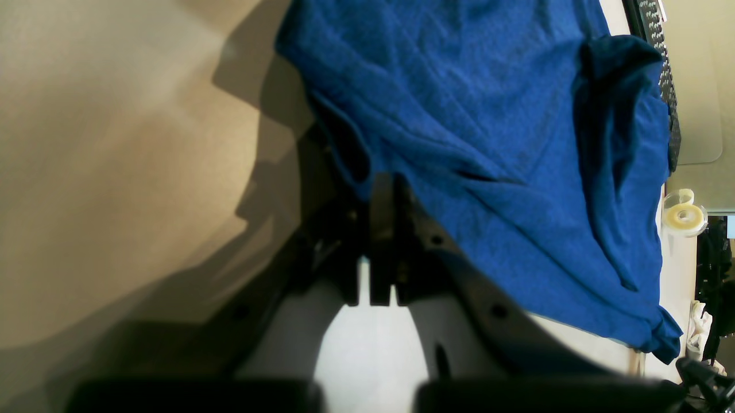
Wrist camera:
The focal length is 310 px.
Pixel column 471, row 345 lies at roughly 0.06 metres from the camera.
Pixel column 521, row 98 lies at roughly 0.21 metres from the camera.
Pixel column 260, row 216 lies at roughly 0.12 metres from the camera.
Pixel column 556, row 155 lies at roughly 0.23 metres from the camera.
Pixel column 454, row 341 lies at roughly 0.07 metres from the camera.
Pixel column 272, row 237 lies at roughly 0.12 metres from the camera.
